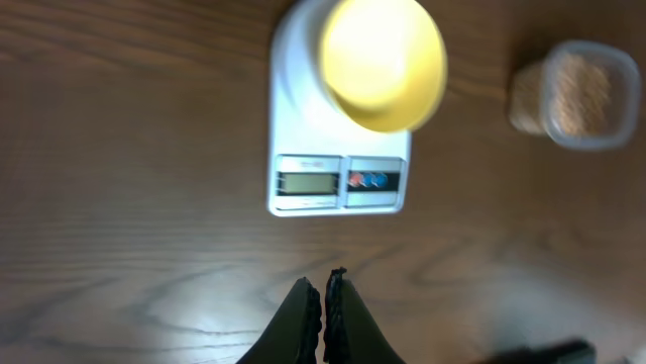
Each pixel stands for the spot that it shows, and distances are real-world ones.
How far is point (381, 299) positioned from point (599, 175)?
1.407 feet

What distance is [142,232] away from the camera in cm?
29.4

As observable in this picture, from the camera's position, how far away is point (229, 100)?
31.0 centimetres

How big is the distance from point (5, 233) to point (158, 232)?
0.361 feet

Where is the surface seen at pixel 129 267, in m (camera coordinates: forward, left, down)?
(0.294, 0.177, 0.077)

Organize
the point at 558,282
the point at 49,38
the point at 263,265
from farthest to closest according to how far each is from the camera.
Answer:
1. the point at 558,282
2. the point at 263,265
3. the point at 49,38

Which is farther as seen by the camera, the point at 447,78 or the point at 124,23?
the point at 447,78

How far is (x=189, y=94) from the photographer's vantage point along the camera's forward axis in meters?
0.297

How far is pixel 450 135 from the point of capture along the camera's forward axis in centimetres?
41.0

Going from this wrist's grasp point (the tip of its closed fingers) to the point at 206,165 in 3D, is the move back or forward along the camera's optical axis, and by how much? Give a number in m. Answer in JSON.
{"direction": "forward", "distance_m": 0.213}

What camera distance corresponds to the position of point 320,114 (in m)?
0.310

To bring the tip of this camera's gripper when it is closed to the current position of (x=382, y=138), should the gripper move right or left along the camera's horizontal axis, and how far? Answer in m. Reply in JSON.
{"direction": "right", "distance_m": 0.061}

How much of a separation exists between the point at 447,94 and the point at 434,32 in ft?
0.428

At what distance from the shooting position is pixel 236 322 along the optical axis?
1.098 feet

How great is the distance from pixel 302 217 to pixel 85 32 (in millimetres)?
249

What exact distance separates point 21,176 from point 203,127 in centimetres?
14.4

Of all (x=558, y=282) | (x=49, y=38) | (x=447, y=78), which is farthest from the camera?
(x=558, y=282)

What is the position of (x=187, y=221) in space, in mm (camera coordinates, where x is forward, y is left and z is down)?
(308, 130, 37)

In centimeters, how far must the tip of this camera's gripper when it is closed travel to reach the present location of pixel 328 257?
27.4

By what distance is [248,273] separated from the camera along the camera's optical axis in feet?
1.097

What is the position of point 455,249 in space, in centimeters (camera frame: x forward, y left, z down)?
(43.2, -17.2, 8.8)

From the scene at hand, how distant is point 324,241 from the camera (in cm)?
36.1

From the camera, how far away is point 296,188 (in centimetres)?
32.4

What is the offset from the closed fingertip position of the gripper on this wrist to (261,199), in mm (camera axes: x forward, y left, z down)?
(236, 63, -16)

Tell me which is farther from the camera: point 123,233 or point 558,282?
point 558,282

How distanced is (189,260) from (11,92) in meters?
0.192
